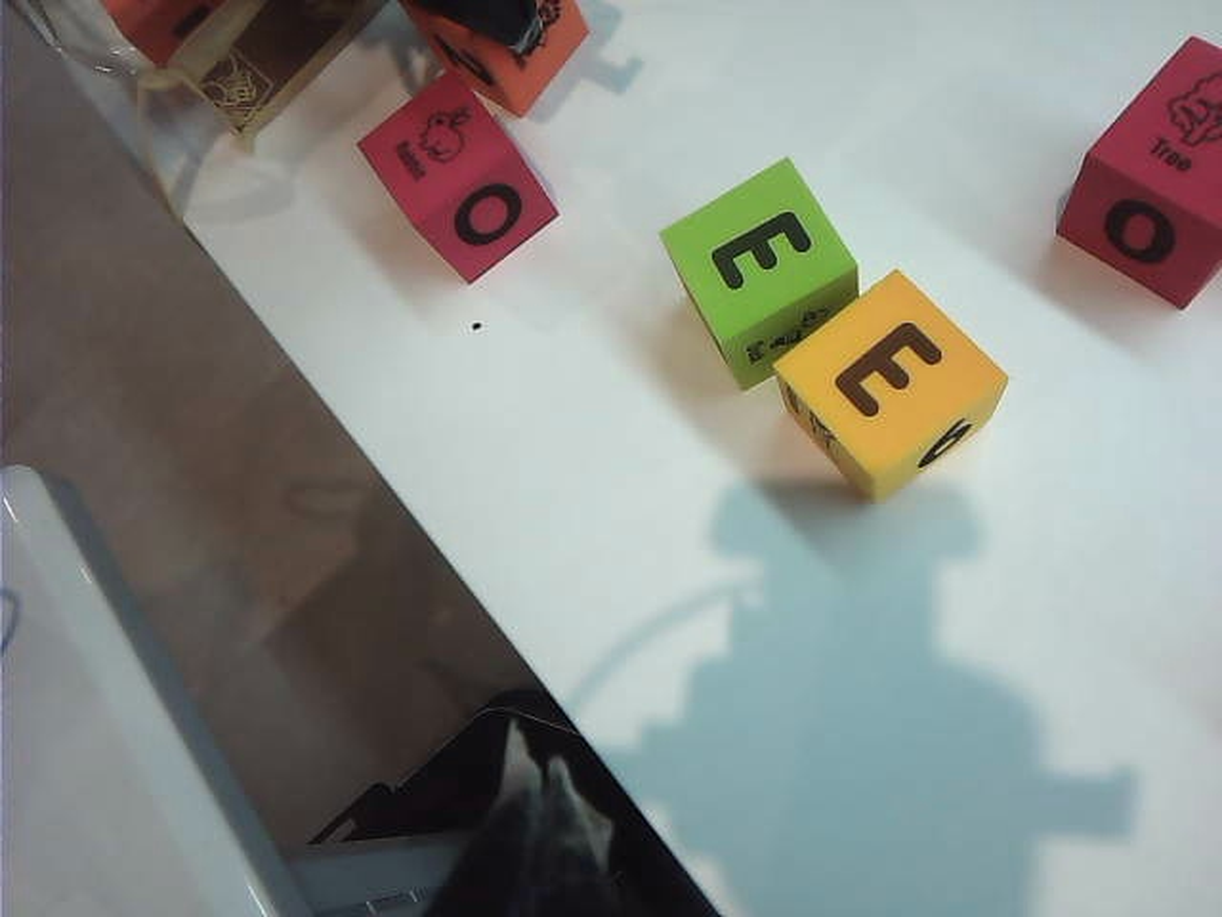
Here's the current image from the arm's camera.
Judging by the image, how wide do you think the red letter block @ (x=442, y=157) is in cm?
~4.9 centimeters.
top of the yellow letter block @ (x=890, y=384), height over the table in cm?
~5.0 centimeters.
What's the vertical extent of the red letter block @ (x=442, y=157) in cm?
~5.1 centimeters.
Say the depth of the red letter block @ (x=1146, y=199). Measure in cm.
~26.8 centimeters.
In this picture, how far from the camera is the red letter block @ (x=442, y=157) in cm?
~34.0 centimeters.
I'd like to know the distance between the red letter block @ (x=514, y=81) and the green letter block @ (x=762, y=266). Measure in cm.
~16.0 centimeters.
